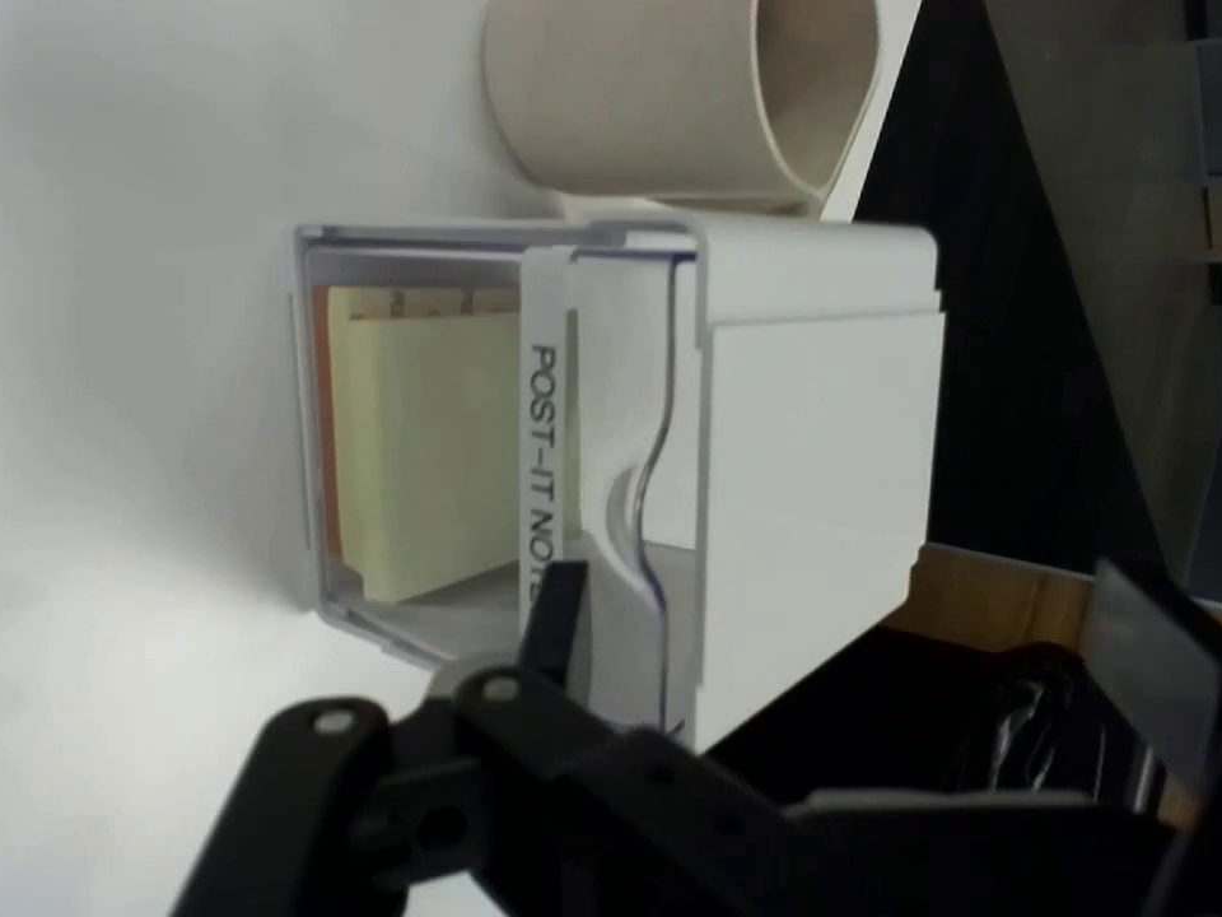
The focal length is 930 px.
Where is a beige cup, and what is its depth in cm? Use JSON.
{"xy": [672, 99], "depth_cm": 25.4}
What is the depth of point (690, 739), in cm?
19.7
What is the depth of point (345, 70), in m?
0.258
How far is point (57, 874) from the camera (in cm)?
23.0
